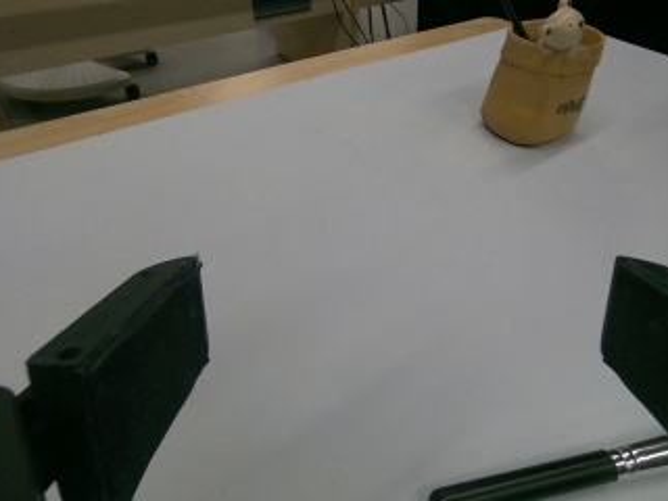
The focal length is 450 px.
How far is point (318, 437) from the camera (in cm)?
19.1
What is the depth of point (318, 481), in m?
0.177
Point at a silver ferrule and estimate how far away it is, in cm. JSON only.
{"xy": [648, 454], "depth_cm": 18.0}
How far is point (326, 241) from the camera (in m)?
0.282
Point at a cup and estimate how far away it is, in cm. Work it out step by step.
Pixel: (539, 86)
Edges: (498, 66), (584, 96)
Span in the image = √((584 − 498)² + (96 − 66)²) = 91 px
Actual span ≈ 7.1 cm
Depth = focal length × actual span ÷ span in the image = 450 × 7.1 ÷ 91 = 35.1 cm
